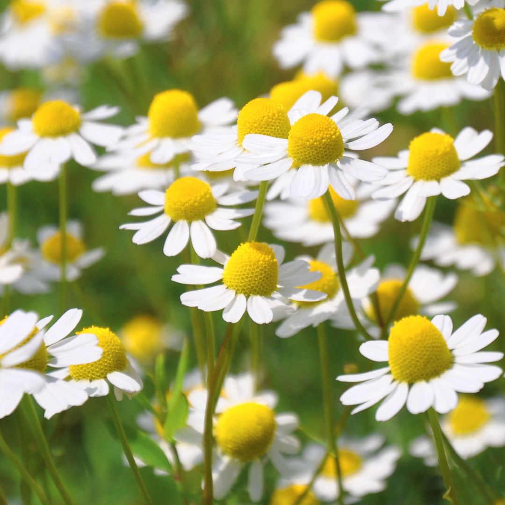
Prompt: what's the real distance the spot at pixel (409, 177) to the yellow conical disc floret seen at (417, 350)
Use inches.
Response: 1.5 inches

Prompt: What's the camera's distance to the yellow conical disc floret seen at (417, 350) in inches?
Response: 6.3 inches

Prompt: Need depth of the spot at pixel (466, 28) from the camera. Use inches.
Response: 7.4 inches

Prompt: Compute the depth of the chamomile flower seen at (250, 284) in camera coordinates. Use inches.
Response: 6.6 inches

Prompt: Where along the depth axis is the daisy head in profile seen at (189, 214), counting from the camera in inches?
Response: 7.2 inches

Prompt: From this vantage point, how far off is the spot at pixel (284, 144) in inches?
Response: 6.7 inches

